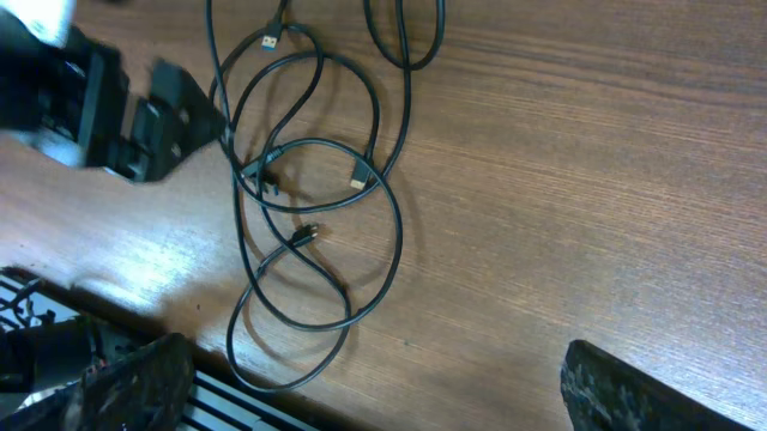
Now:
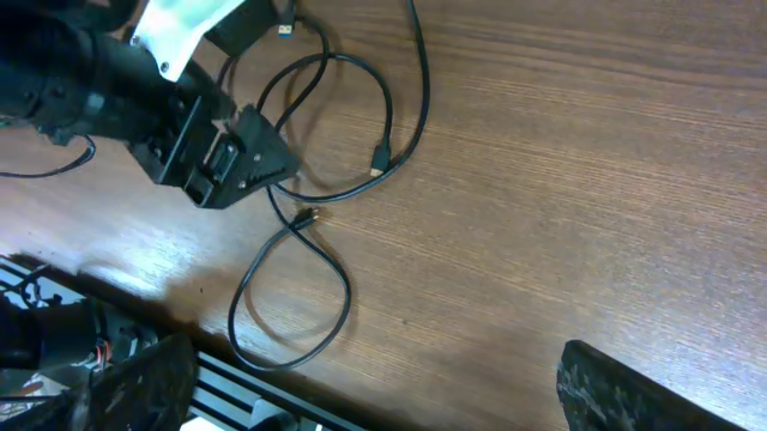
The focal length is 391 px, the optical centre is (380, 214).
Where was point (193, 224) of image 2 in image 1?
[189, 239]
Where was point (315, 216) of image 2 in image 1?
[314, 233]
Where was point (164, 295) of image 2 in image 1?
[161, 311]
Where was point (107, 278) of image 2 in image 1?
[101, 292]
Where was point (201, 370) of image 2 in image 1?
[199, 389]
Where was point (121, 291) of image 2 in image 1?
[117, 306]
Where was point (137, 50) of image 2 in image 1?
moved
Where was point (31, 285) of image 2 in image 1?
[24, 300]
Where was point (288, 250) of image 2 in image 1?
[286, 268]
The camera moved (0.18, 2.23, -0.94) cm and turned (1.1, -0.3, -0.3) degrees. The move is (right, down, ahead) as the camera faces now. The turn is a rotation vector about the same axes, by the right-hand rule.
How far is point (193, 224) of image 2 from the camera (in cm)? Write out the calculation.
Match in image 1: (189, 239)
Lens distortion: small
Without the rotation = (189, 239) rotated by (-1.1, 0.3, 0.3) degrees = (191, 245)
Disparity in y = 245 − 224 = 21 px
Pixels from centre = 245 − 214 = 31 px
Depth = (focal length × move down − pixels from centre × move ahead) / disparity = (391 × 2.23 − 31 × (-0.94)) / 21 = (871.93 − (-29.14)) / 21 = 901.07 / 21 = 42.9 cm
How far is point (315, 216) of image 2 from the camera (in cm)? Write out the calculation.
Match in image 1: (314, 233)
Lens distortion: small
Without the rotation = (314, 233) rotated by (-1.1, 0.3, 0.3) degrees = (316, 240)
Disparity in y = 240 − 216 = 24 px
Pixels from centre = 240 − 214 = 26 px
Depth = (focal length × move down − pixels from centre × move ahead) / disparity = (391 × 2.23 − 26 × (-0.94)) / 24 = (871.93 − (-24.44)) / 24 = 896.37 / 24 = 37.3 cm
